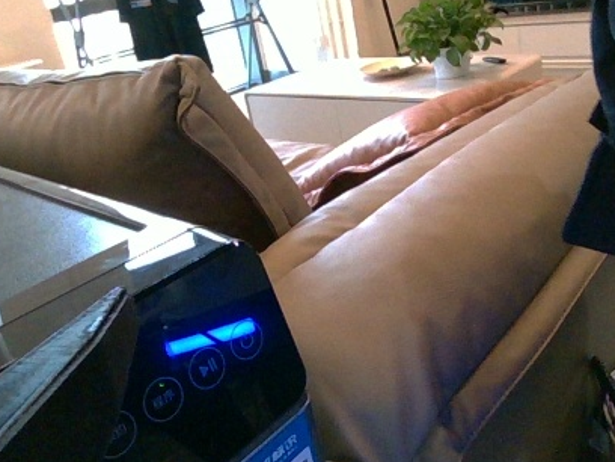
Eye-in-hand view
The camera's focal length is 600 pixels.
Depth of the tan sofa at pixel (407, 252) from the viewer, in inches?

about 20.3 in

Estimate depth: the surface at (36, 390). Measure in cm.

about 7.5 cm

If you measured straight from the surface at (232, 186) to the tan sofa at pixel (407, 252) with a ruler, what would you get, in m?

about 0.219 m

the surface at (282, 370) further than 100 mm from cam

yes

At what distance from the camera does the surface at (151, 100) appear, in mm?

about 628 mm

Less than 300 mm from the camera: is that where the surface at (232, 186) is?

no

